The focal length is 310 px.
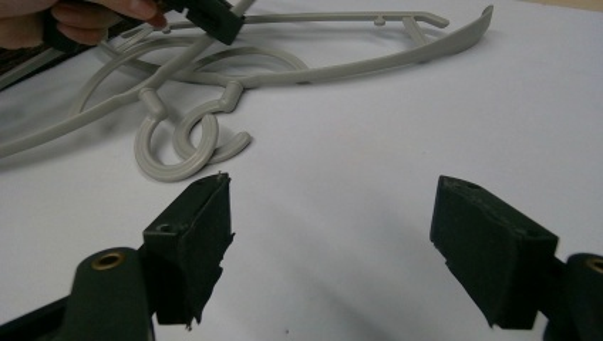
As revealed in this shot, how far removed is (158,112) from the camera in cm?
25.0

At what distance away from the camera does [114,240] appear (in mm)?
188

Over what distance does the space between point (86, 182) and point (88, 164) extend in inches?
0.76

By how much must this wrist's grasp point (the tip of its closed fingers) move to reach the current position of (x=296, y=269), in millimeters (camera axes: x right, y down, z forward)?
(-11, 45, 50)

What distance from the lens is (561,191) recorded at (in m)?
0.171

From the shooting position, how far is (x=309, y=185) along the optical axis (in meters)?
0.196

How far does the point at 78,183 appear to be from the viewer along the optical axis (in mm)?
223

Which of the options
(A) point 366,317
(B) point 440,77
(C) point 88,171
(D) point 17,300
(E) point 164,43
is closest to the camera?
(A) point 366,317

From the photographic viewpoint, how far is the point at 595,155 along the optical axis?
184 mm

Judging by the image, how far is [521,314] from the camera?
0.230 feet

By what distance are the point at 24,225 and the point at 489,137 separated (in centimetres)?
31.5

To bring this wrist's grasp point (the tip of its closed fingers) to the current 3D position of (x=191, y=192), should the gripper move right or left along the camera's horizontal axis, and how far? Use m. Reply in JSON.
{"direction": "left", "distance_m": 0.040}

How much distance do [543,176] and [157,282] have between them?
20.7 cm

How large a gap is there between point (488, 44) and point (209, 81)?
25.1 cm

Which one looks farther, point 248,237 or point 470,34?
point 470,34

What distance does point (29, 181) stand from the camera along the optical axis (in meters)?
0.231

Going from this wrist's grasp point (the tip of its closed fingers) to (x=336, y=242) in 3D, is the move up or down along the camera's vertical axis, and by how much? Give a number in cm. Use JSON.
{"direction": "down", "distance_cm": 3.3}

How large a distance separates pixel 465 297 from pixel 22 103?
409mm

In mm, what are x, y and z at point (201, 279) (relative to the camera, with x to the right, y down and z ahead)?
(-25, 27, 76)

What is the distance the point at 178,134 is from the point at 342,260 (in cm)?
15.7

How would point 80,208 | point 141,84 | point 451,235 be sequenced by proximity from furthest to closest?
1. point 141,84
2. point 80,208
3. point 451,235

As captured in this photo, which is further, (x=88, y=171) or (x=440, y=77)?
(x=440, y=77)

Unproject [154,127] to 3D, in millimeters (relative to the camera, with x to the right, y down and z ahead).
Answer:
(-119, -35, 249)

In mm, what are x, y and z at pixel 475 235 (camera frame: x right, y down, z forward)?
(45, 17, 80)

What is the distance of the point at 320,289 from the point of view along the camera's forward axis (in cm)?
15.4

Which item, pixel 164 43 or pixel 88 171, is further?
pixel 164 43

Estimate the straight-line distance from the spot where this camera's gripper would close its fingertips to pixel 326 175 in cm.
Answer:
8.8
